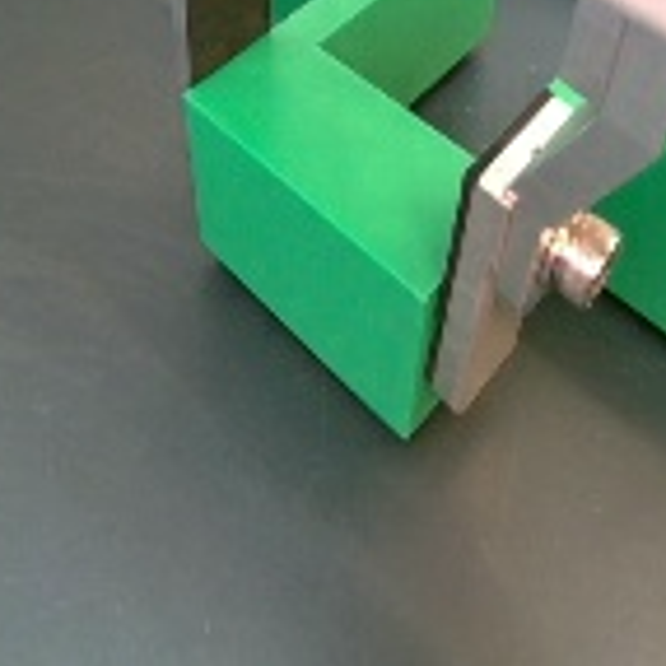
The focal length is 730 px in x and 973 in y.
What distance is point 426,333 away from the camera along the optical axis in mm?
134

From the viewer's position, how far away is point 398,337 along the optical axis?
13.9 cm

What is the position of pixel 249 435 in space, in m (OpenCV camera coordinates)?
(-0.017, 0.015, 0.144)

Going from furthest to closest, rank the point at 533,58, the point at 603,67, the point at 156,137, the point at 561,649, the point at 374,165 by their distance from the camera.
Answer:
the point at 533,58, the point at 156,137, the point at 374,165, the point at 561,649, the point at 603,67

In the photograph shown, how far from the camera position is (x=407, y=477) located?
0.140 m

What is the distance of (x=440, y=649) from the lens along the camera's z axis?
12.3 cm

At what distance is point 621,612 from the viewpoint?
128 millimetres

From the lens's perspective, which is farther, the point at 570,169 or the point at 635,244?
the point at 635,244

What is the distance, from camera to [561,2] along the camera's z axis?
0.231m

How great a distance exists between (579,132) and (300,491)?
6.8 centimetres

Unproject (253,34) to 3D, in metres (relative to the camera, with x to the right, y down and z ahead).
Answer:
(-0.018, -0.050, 0.166)

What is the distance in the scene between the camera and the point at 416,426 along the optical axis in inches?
5.59

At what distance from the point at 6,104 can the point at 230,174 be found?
8.3 centimetres

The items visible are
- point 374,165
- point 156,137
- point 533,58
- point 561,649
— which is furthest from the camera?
point 533,58

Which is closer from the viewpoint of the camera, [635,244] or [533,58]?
[635,244]

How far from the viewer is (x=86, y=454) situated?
141mm

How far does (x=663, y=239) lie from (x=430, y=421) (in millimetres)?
61

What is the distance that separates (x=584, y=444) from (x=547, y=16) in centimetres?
12.0

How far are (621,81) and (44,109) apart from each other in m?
0.156

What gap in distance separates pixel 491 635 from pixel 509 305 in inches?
1.70

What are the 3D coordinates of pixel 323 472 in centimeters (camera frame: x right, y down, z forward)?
(-0.2, 2.0, 14.0)

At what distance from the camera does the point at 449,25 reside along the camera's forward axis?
210 mm

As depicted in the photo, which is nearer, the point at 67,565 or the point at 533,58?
the point at 67,565
